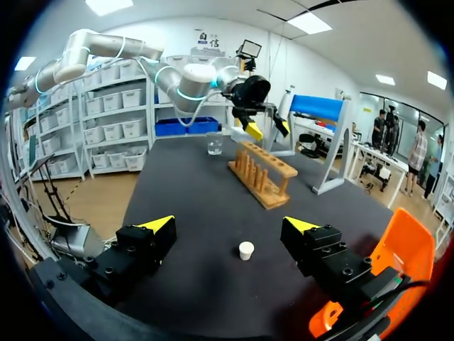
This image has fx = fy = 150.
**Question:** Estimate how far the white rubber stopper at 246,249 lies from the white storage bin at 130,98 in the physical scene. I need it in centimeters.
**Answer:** 210.5

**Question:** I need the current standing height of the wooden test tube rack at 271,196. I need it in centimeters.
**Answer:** 8.4

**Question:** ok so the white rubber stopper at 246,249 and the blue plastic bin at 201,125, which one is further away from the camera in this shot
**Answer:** blue plastic bin

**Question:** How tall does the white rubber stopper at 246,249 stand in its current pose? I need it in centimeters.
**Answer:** 2.8

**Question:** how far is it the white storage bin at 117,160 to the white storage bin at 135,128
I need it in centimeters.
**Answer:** 54.7

